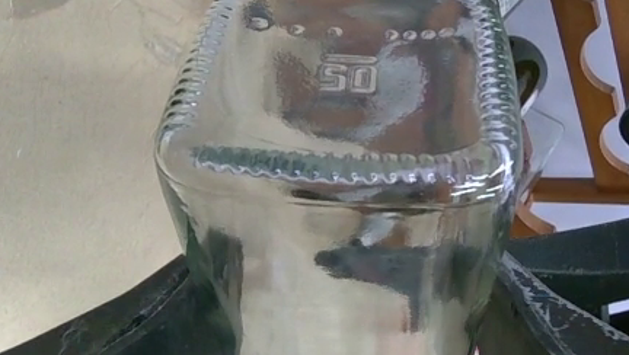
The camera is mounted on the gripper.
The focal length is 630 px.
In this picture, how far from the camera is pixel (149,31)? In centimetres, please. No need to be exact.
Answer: ~37 cm
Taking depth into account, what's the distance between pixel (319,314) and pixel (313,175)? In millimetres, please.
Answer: ~29 mm
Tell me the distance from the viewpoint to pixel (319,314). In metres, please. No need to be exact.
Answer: ~0.10 m
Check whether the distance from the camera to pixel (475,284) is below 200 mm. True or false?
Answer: True
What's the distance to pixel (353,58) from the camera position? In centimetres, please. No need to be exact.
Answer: ~9 cm
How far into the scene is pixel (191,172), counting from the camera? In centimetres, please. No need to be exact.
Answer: ~8 cm
